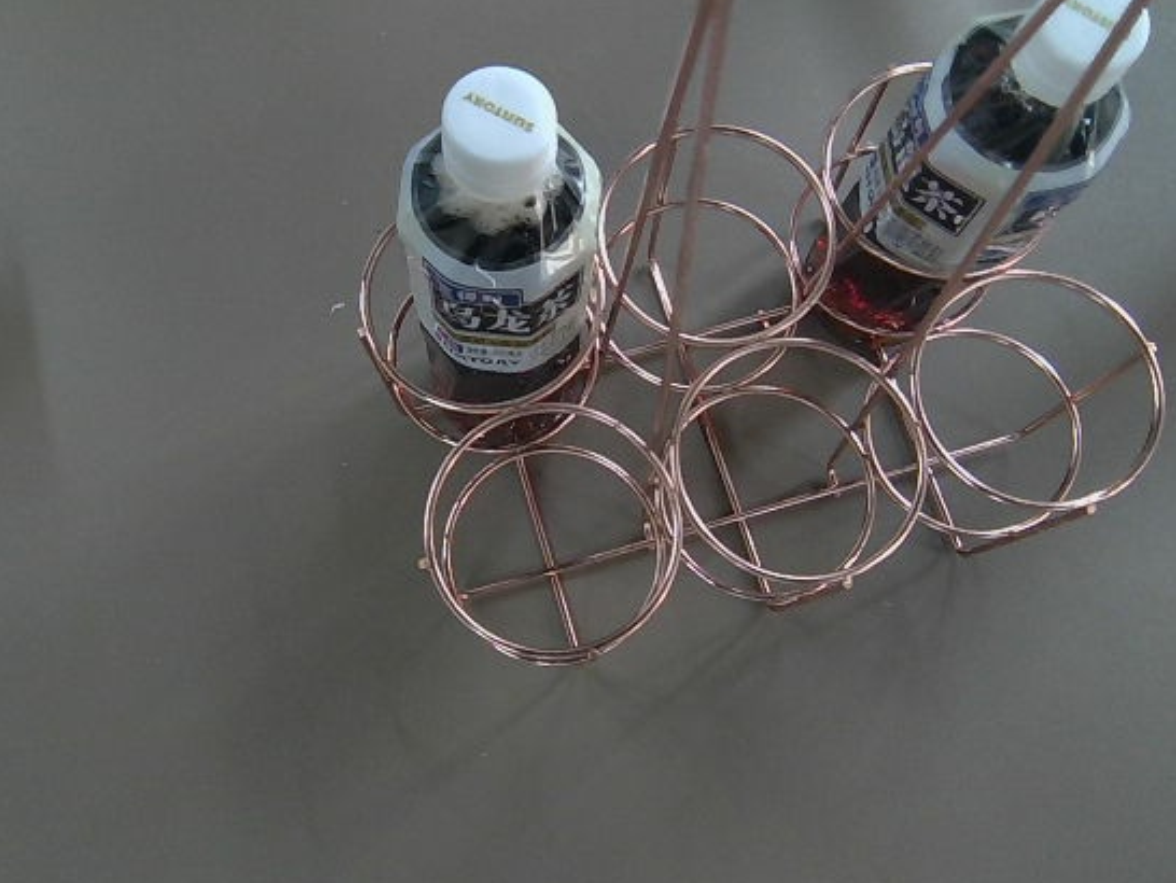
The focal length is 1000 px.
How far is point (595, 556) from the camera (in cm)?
44.4
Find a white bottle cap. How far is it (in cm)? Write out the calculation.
Pixel: (496, 108)
Opposite edges: (499, 67), (499, 199)
Span in pixels = 199 - 67 = 132 px
Physical span ~ 3.3 cm
Distance from the camera = focal length * physical span / span in pixels = 1000 * 3.3 / 132 = 25.0 cm
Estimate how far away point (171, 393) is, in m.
0.467
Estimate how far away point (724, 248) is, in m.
0.482
